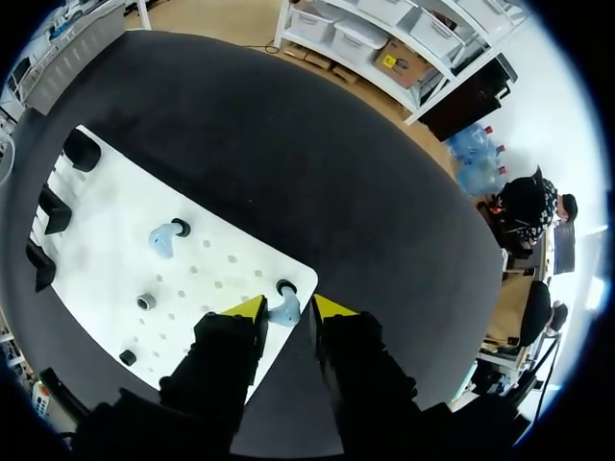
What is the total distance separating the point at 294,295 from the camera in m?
0.106

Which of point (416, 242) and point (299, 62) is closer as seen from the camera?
point (416, 242)

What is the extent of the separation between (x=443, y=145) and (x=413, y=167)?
65.94 inches

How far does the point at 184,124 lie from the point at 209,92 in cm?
4.1

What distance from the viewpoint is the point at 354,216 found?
0.159 meters

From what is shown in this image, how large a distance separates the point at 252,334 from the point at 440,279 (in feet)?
0.657

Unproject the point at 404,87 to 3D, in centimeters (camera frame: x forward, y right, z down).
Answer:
(106.7, 78.5, -98.8)

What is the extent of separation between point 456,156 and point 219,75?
1885 mm

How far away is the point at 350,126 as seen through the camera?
173mm

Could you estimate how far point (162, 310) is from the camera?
111mm

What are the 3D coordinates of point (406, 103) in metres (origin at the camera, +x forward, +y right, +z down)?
(1.059, 0.766, -0.832)

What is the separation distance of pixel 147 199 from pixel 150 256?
1.65 inches

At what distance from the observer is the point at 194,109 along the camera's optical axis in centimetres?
14.4

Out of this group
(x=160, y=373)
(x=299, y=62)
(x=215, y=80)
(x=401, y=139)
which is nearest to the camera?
(x=160, y=373)

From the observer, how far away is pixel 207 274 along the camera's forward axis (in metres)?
0.123

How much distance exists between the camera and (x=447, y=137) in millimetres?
1200

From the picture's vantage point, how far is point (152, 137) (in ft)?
0.434

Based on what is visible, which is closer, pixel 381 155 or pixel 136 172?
pixel 136 172

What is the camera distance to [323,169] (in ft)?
0.523

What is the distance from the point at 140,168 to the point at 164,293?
0.096 metres

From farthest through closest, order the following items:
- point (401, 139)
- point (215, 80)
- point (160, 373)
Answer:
point (401, 139) → point (215, 80) → point (160, 373)

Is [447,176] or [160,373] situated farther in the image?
[447,176]

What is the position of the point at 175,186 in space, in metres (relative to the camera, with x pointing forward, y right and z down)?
(0.133, -0.091, -0.028)
